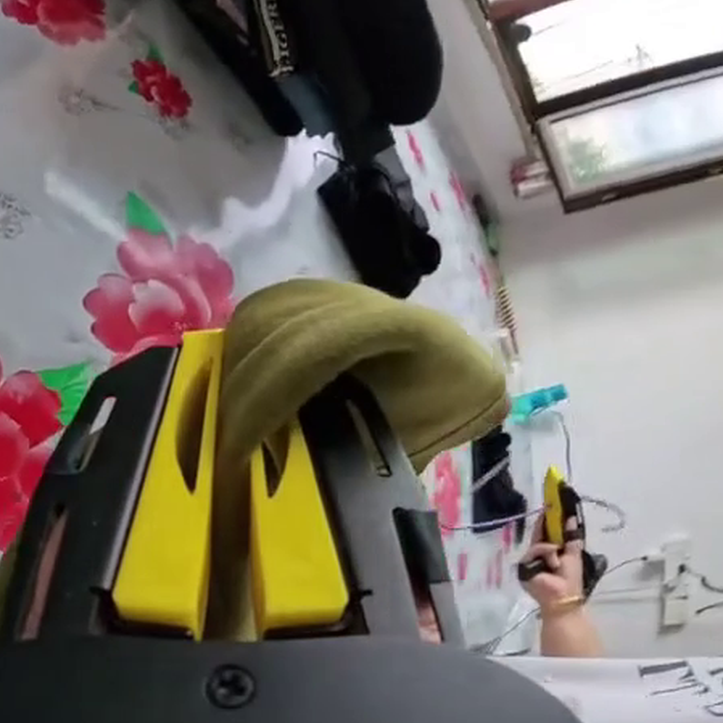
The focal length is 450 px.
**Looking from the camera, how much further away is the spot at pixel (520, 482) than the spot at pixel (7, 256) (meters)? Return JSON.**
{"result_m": 1.34}

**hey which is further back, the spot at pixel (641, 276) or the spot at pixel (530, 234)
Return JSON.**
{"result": "spot at pixel (530, 234)"}

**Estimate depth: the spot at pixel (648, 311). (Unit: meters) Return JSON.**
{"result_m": 1.71}

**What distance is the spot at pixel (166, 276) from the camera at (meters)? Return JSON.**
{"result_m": 0.33}

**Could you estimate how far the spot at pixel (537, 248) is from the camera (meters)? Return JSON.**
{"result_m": 2.08}

